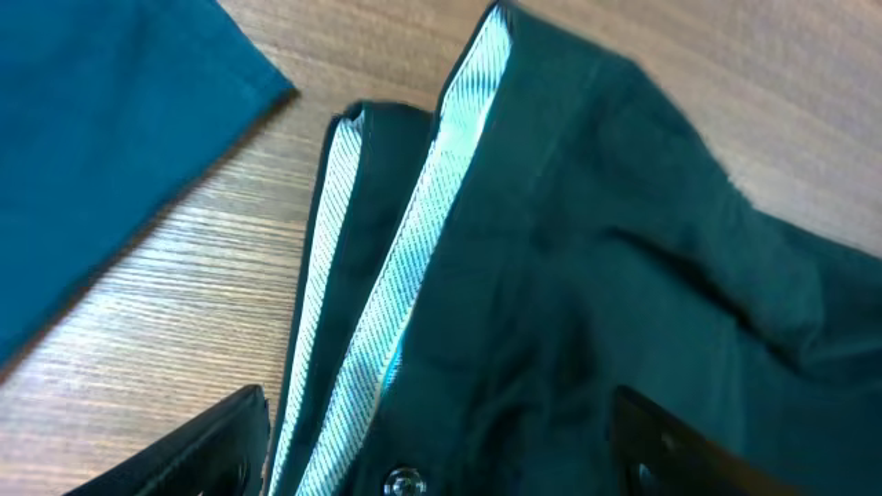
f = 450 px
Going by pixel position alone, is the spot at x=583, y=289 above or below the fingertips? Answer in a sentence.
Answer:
In the photo, the spot at x=583, y=289 is above the fingertips.
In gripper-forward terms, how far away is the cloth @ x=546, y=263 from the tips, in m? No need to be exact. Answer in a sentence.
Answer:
The fingertips would draw even with the cloth @ x=546, y=263 after a forward move of 0.11 m.
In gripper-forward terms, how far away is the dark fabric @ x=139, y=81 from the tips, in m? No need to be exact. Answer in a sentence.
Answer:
The fingertips would draw even with the dark fabric @ x=139, y=81 after a forward move of 0.09 m.
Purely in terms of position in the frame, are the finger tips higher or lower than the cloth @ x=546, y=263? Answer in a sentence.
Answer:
The finger tips are lower in the frame.
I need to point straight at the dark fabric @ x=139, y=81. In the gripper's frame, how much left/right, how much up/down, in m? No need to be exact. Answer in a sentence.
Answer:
To center the dark fabric @ x=139, y=81 on the tool axis, the gripper moves 0.10 m left and 0.06 m up.
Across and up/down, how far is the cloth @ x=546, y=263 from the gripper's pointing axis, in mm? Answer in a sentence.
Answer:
To line the gripper up with the cloth @ x=546, y=263 in its own frame, it should move 48 mm right and 24 mm down.
